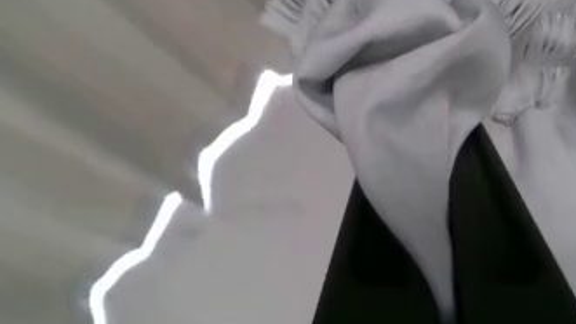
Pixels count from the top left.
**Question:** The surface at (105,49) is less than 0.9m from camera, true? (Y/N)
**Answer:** N

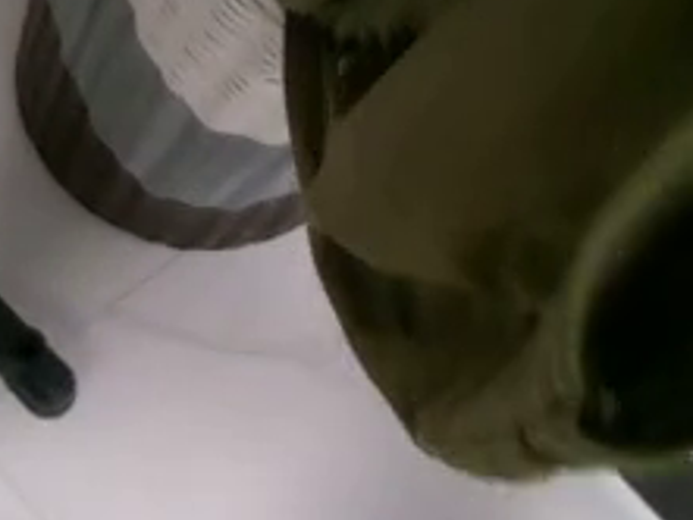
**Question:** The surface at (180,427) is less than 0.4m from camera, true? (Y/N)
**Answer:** N

